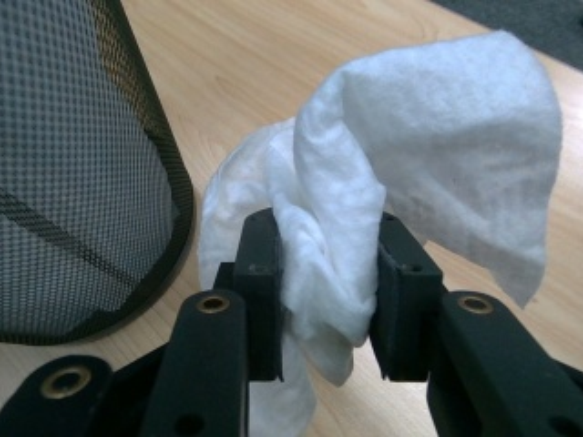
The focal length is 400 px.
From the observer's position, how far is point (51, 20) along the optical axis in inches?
5.54

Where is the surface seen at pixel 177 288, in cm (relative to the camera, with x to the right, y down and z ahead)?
(-8.6, 5.3, 29.7)

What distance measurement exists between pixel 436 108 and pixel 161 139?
0.203 metres

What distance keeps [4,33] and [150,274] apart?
188 mm

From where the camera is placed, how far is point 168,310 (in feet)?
0.955

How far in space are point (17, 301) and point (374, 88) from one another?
207mm

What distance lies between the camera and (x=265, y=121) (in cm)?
36.0

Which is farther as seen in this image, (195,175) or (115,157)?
(195,175)

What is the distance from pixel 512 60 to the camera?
0.287ft

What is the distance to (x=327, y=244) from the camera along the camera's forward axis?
3.46 inches

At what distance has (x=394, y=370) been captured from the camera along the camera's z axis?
0.264 ft

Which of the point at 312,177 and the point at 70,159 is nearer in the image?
the point at 312,177

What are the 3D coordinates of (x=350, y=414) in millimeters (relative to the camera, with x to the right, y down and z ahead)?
(38, 127, 256)

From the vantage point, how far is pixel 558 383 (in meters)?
0.053

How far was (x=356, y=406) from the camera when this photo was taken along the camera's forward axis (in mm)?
258

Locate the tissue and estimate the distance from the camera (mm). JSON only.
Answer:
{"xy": [409, 155], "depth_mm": 94}

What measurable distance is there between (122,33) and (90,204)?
86mm

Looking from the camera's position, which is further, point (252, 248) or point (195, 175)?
point (195, 175)
